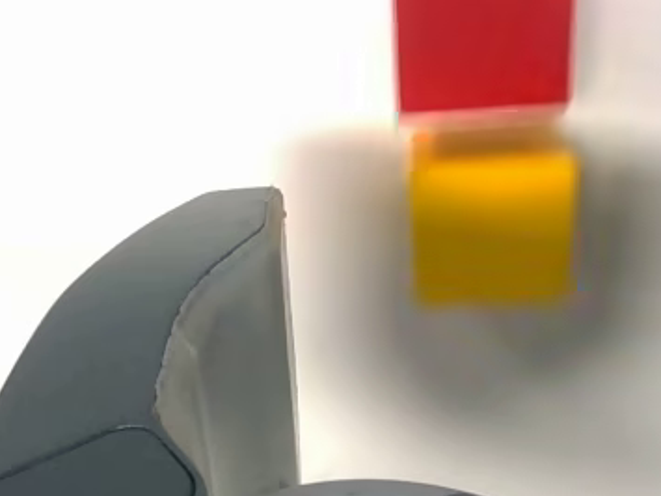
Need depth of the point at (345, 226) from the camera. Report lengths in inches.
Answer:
9.3 inches
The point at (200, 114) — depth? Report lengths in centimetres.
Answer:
22.5 centimetres
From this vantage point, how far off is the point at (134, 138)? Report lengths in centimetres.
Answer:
23.1 centimetres
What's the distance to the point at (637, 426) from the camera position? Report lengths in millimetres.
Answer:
254 millimetres
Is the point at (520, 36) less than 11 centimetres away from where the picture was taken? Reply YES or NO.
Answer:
NO
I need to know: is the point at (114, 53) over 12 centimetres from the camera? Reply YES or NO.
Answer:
YES
